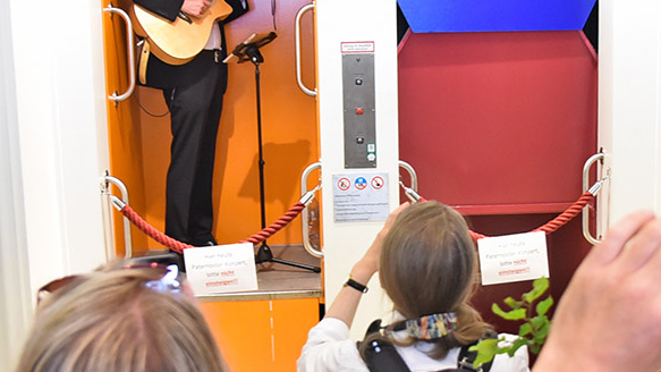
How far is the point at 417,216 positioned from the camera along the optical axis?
83.7 inches

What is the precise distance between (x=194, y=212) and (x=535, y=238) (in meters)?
2.48

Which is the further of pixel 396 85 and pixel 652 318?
pixel 396 85

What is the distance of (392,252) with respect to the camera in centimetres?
208

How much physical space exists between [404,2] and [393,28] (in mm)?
357

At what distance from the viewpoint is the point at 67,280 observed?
1136mm

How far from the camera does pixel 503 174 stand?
15.4ft

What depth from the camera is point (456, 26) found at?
4531mm

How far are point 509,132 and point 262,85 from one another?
1.57m

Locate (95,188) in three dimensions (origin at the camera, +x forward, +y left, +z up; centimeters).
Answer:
(421, 108, -2)

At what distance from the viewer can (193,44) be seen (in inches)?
188

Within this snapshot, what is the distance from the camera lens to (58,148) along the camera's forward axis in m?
4.19

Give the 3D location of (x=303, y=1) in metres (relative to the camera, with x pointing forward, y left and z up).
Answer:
(5.44, 0.16, 1.09)

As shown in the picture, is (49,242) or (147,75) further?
(147,75)

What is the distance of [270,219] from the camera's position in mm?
5564

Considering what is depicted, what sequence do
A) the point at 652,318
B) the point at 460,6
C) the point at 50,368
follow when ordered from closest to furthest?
the point at 652,318 < the point at 50,368 < the point at 460,6

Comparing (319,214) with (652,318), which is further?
(319,214)

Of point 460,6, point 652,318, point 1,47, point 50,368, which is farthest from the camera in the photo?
point 460,6

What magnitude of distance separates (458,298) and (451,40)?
276cm

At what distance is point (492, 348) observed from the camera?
1493mm

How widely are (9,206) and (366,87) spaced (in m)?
1.66

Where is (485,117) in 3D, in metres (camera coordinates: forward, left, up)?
(4.66, -0.81, 0.35)

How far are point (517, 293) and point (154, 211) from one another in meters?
2.20
